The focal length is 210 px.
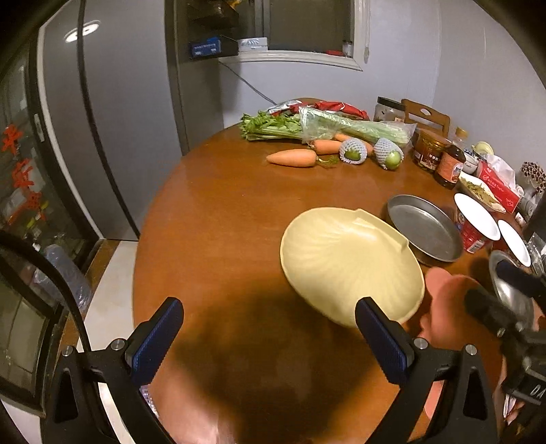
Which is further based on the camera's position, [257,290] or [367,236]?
[367,236]

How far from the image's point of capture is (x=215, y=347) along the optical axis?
0.505ft

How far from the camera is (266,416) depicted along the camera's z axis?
0.377 ft

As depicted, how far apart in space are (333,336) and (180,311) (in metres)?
0.127

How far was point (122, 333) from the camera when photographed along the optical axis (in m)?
0.809

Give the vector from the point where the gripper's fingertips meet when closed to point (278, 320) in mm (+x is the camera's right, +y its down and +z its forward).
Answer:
(7, 37, 42)

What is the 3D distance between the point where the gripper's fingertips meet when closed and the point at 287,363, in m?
0.068

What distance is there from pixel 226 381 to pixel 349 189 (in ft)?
1.021

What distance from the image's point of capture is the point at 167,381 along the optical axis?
0.419ft

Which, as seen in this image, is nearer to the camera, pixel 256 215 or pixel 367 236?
pixel 367 236

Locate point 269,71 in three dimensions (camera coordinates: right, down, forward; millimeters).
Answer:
(-10, -1046, 1007)

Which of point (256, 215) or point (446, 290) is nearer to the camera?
point (446, 290)

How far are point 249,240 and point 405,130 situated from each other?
46.5 cm

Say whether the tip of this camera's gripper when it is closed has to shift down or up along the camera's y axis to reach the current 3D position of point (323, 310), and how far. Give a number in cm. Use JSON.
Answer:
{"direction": "down", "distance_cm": 2.1}

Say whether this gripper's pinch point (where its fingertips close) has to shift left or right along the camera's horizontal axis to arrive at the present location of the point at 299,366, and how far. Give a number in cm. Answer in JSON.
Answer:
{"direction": "right", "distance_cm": 2.3}

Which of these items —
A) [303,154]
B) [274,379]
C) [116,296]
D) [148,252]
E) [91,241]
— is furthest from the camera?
[91,241]

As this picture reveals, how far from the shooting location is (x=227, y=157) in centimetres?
39.0

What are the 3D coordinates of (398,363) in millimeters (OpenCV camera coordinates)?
(50, 49, 60)

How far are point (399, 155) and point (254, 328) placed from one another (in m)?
0.412

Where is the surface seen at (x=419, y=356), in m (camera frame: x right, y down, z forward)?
(0.056, 0.045, 0.055)

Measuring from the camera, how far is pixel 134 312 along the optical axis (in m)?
0.168

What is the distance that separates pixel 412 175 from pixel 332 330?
1.335ft

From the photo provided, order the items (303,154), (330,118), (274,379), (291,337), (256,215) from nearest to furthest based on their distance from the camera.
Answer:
(274,379)
(291,337)
(256,215)
(303,154)
(330,118)

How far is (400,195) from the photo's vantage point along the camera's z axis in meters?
0.275

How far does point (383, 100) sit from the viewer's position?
0.438 m

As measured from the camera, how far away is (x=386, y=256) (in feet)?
0.686

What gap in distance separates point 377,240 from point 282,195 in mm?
147
